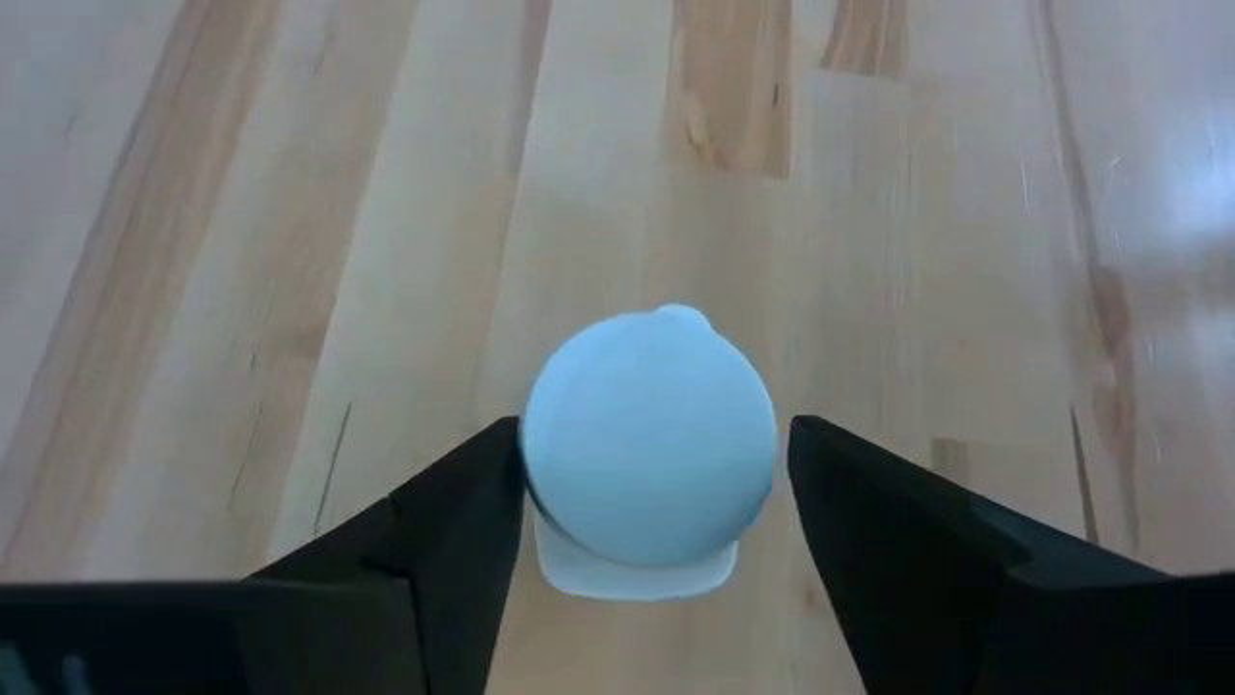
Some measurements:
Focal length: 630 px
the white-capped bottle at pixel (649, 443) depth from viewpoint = 3.6 in
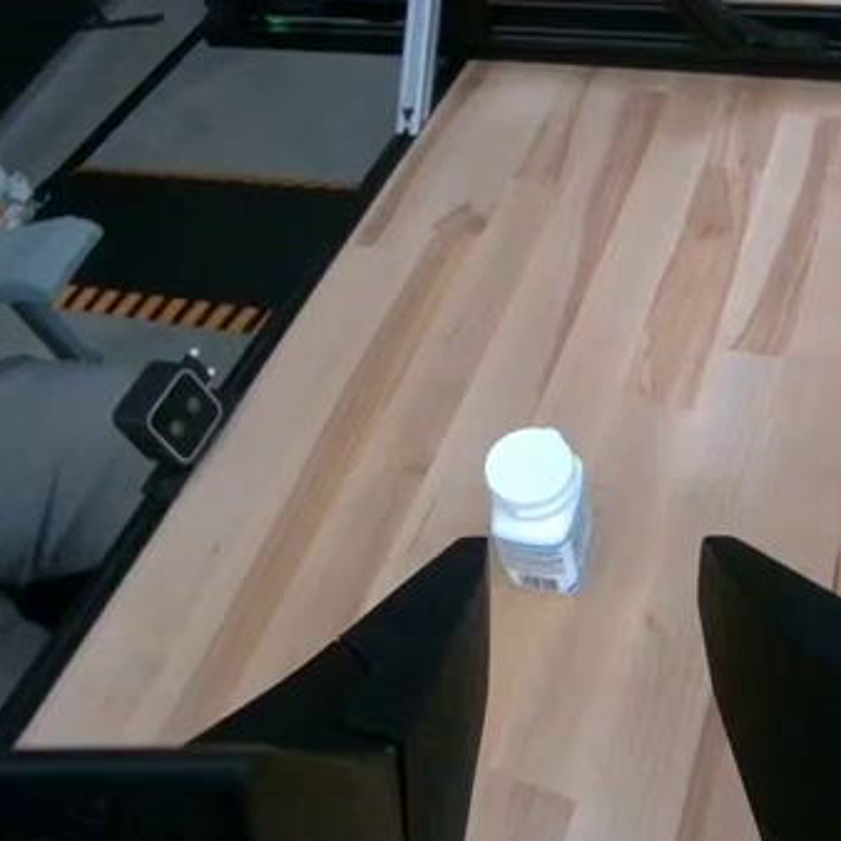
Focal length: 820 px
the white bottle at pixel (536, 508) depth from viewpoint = 13.7 in
